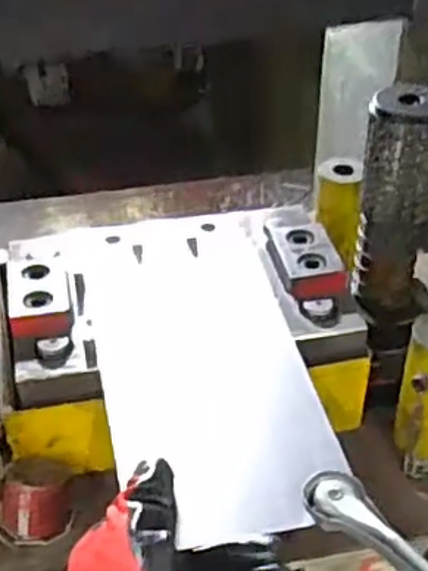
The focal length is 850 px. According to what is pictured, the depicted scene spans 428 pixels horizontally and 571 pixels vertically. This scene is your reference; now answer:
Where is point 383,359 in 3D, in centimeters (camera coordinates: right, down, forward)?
(11.9, 5.3, 59.6)

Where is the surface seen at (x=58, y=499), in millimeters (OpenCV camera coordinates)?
(-95, 130, 503)

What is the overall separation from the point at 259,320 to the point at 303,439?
4.28 inches

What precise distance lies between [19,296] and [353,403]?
232 mm

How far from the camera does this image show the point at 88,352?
0.519m

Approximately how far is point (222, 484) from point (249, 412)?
53mm

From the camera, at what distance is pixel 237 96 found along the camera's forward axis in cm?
218.8

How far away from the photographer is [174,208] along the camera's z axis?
1.451 meters

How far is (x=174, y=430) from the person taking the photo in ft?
1.544

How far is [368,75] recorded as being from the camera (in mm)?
1093

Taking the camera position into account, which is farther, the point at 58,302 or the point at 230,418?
the point at 58,302

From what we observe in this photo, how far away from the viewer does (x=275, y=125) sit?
1982mm

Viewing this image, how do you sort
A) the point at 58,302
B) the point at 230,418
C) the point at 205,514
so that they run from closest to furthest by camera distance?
the point at 205,514 → the point at 230,418 → the point at 58,302

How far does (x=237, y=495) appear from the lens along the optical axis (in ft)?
1.439

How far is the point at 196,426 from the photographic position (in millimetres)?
474

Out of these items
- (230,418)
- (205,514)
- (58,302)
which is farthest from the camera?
(58,302)

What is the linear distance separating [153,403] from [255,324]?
96mm

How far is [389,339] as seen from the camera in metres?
0.602

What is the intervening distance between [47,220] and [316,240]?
891 millimetres

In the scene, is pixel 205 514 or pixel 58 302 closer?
pixel 205 514

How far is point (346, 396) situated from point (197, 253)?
0.144 meters

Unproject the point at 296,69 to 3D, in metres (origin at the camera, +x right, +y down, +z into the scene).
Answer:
(0.177, -0.455, 1.911)
